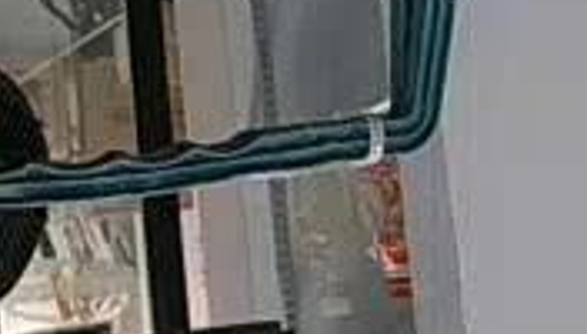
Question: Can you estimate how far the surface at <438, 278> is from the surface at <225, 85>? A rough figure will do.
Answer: Approximately 22 inches.

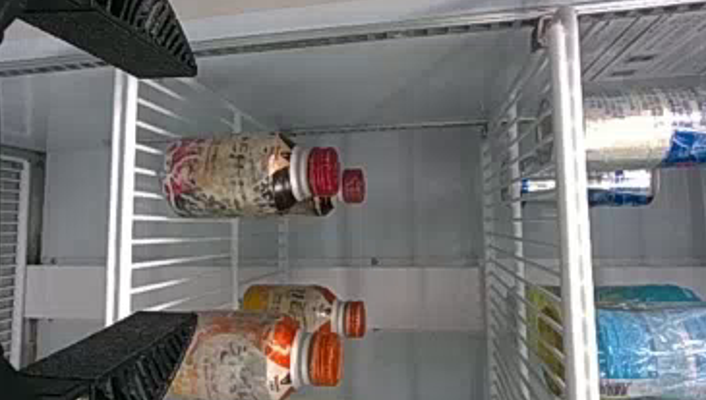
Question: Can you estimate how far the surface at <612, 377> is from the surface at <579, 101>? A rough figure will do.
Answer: Approximately 7 inches.

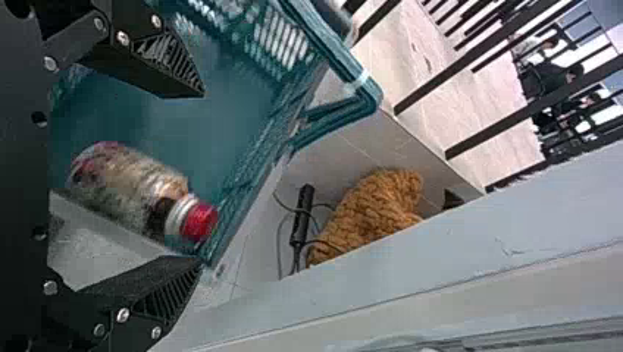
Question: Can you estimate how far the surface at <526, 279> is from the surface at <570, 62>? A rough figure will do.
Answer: Approximately 197 inches.

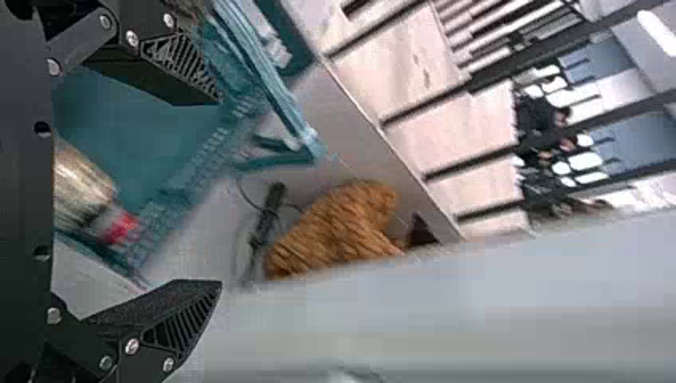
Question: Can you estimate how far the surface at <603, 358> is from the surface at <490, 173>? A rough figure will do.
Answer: Approximately 79 inches.

